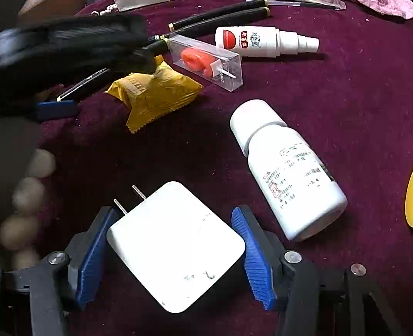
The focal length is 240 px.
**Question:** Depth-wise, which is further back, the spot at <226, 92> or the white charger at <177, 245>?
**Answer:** spot at <226, 92>

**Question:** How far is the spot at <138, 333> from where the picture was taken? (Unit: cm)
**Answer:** 9.9

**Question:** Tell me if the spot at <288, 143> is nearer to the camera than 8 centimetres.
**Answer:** No

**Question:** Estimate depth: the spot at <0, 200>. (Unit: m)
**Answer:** 0.083

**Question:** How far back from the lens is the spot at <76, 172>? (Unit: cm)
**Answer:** 17.1

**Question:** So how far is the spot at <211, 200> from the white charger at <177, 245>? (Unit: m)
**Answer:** 0.044

